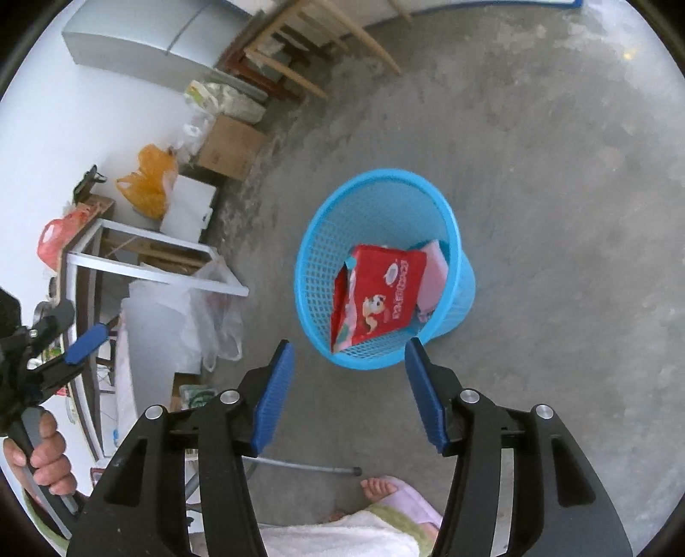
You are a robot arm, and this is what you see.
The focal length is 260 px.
Seen from the camera, the spot at pixel (381, 155) lies at a depth of 63 centimetres.
The spot at pixel (332, 228) is at a depth of 44 centimetres.
Along the camera's viewing axis, the spot at pixel (446, 352) is 45 centimetres out.
The image puts the spot at pixel (188, 341) at a depth of 123 centimetres.
